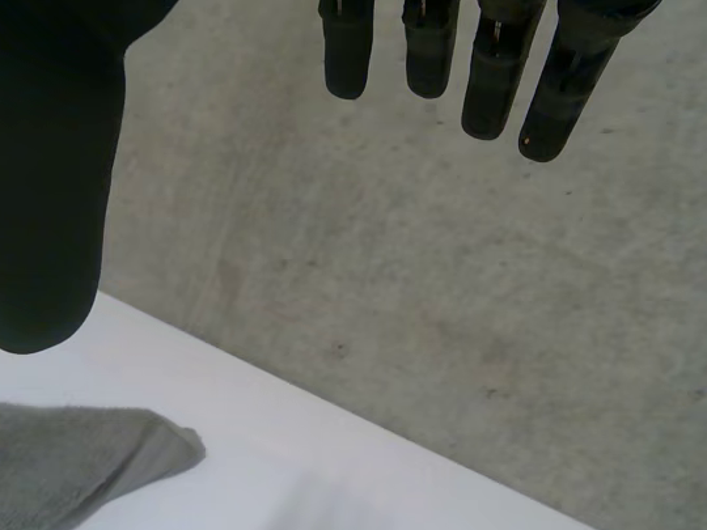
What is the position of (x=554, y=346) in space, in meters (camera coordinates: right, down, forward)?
(0.244, 0.099, 0.638)

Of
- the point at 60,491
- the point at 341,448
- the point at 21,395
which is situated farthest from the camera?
the point at 341,448

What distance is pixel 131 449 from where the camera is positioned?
436 mm

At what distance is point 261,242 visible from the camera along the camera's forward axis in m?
0.694

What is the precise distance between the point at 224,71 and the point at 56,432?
0.478 metres

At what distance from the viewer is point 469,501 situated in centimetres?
58.9

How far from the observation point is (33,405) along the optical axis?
1.491ft

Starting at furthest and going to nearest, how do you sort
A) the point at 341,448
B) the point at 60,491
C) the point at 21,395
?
the point at 341,448 > the point at 21,395 > the point at 60,491

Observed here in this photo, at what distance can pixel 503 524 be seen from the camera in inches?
22.58

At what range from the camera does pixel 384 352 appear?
0.680 m

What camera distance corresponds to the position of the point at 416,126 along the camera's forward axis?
63.7cm

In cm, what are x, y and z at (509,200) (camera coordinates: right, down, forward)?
(18.6, -7.6, 62.6)

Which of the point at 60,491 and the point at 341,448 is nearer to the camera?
the point at 60,491

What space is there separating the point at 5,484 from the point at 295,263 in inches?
16.07

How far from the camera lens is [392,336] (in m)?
0.676

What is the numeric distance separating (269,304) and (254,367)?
0.092m

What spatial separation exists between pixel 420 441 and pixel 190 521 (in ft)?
1.188

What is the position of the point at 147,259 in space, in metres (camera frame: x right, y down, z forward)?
(-0.298, -0.008, 0.731)

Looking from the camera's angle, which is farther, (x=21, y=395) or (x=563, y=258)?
(x=563, y=258)

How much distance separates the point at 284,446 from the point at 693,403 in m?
0.477

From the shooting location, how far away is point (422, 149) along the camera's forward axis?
0.639m

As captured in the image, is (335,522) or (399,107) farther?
(399,107)

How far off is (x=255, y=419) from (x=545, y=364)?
0.356 m
